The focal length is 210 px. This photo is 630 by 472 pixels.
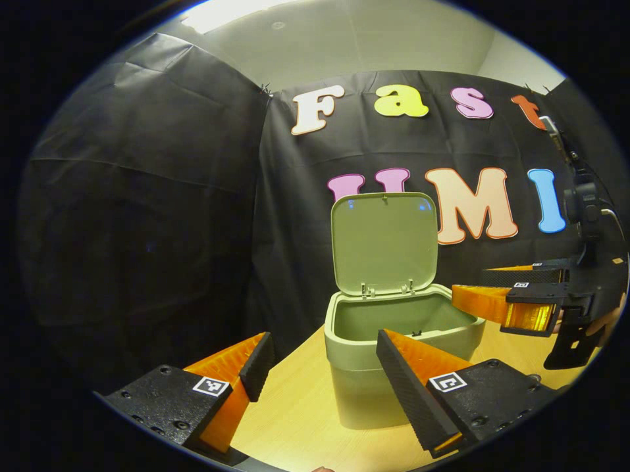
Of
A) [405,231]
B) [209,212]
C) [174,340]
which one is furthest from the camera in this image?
[209,212]

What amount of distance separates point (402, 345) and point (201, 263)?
0.622 metres

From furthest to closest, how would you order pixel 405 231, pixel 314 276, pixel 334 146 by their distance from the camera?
pixel 314 276 > pixel 334 146 > pixel 405 231

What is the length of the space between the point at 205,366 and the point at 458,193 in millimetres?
797

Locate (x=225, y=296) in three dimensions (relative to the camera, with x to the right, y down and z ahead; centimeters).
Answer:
(-31.9, 23.9, 66.9)

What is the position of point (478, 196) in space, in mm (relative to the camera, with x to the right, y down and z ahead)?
(572, -164, 562)

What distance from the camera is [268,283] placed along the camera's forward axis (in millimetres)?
887

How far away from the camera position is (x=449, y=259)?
2.076 feet

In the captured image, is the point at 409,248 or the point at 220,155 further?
the point at 220,155

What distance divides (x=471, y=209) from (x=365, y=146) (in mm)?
472

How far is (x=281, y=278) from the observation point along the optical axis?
0.903 metres

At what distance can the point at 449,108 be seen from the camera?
1.910 ft

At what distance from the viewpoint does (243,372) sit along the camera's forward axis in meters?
0.082

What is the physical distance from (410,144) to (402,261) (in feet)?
1.882

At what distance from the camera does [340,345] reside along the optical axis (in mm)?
197

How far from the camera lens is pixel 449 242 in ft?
2.054

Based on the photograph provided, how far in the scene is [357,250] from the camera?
35.3 cm

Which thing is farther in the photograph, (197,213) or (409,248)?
(197,213)

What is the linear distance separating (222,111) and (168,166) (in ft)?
1.161

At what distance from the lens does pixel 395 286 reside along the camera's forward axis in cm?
35.6

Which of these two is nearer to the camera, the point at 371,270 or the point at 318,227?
the point at 371,270

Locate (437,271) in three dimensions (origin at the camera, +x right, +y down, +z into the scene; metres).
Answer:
(0.441, 0.146, 0.657)

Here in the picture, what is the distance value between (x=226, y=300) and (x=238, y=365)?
671 mm
